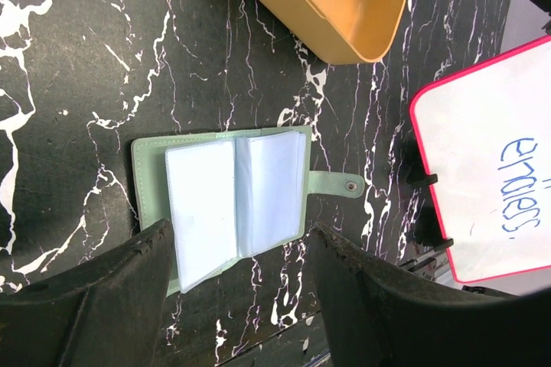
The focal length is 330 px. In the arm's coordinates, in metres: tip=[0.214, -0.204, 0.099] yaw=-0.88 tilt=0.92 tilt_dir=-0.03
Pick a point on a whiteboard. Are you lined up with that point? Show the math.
Whiteboard: pixel (493, 115)
Spot straight below the gripper: (168, 196)
Error right in the picture ≈ 0.358 m
Error up in the picture ≈ 0.045 m
Picture right, in the arm's axes = (cos(yaw), sin(yaw)) = (cos(-0.88), sin(-0.88)) = (0.637, -0.771)
Picture up, in the arm's axes = (-sin(yaw), cos(yaw)) = (0.771, 0.637)
Move = error right × picture right + error up × picture up = 0.358 × (0.637, -0.771) + 0.045 × (0.771, 0.637) = (0.263, -0.247) m
New position = tip + move = (0.214, -0.204) + (0.263, -0.247) = (0.477, -0.451) m
Length of the move = √(0.263² + (-0.247)²) = 0.361 m
Lined up (within 0.02 m)? 0.361 ≥ 0.02, so no
